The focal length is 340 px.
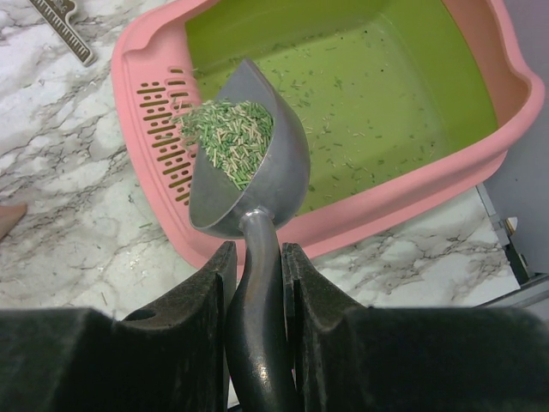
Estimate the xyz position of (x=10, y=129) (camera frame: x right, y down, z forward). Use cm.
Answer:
(-30.3, -8.9, 38.1)

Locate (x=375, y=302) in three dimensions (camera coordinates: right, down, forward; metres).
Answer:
(0.113, 0.108, 0.382)

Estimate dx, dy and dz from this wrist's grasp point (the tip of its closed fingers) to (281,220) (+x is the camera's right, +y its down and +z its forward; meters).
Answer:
(0.010, -0.012, 0.012)

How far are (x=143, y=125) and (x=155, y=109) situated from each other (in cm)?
1.9

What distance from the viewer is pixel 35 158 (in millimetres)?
378

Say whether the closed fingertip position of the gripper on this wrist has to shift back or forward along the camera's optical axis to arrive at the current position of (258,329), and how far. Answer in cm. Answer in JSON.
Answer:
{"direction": "back", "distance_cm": 4.8}

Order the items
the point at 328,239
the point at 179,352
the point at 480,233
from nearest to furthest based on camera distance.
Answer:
the point at 179,352
the point at 328,239
the point at 480,233

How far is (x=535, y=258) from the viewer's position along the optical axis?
42.3 centimetres

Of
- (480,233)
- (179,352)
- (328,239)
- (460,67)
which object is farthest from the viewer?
(480,233)

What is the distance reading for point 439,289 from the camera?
15.37 inches

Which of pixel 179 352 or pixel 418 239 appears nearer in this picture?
pixel 179 352

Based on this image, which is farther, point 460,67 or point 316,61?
point 316,61

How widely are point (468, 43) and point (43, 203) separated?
1.604 feet

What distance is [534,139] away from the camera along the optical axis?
0.375 m

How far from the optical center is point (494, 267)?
0.400 meters

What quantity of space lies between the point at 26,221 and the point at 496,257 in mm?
542

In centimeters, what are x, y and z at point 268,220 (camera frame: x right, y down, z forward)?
(-0.3, 0.6, 15.1)

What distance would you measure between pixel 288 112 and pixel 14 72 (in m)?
0.403

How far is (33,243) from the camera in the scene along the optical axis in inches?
14.30

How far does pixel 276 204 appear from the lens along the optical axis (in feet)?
0.507

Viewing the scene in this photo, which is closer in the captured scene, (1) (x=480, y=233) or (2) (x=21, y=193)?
(2) (x=21, y=193)

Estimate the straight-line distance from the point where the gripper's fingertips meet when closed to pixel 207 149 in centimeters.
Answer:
9.7

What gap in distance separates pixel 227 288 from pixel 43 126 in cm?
39.1

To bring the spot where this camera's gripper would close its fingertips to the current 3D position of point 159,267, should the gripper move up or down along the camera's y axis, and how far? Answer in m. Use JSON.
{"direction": "down", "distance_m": 0.047}

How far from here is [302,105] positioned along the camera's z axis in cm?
40.9

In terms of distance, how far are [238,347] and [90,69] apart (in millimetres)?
422

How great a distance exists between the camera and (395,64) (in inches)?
16.80
